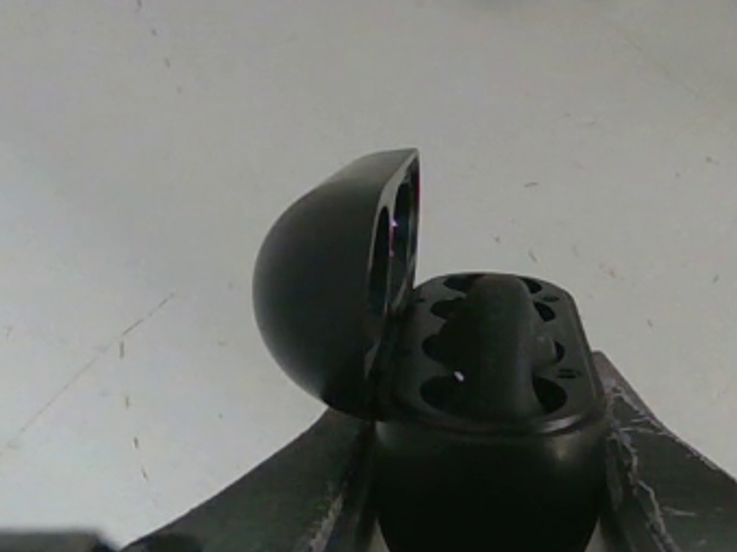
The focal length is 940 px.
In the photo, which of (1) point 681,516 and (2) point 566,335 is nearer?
(1) point 681,516

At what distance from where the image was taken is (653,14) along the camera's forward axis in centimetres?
50.1

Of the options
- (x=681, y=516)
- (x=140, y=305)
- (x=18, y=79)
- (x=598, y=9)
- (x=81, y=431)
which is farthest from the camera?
(x=598, y=9)

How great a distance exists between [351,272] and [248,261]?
294 millimetres

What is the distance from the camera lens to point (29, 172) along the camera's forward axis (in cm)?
37.6

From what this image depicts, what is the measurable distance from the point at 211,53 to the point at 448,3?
123 mm

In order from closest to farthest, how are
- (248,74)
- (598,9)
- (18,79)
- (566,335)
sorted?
(566,335), (18,79), (248,74), (598,9)

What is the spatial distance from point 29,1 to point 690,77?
324 mm

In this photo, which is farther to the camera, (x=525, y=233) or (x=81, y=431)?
(x=525, y=233)

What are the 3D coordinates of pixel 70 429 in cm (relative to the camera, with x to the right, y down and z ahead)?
(-10.0, 5.3, 34.2)

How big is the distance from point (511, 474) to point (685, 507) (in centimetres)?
1.6

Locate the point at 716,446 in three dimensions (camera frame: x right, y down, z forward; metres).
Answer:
(0.155, 0.076, 0.400)

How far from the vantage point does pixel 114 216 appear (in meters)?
0.377

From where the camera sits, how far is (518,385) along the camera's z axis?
95 millimetres

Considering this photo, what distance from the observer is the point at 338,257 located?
0.092m

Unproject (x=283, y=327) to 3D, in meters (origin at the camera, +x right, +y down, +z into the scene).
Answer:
(-0.008, 0.005, 0.092)

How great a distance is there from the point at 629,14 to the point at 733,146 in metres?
0.093

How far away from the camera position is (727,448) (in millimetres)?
401

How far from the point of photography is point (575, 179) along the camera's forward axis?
44.1cm

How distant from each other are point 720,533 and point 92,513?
29.0cm

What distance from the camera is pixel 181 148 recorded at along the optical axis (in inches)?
15.59

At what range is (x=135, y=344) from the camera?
1.176ft

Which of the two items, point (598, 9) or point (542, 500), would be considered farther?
point (598, 9)
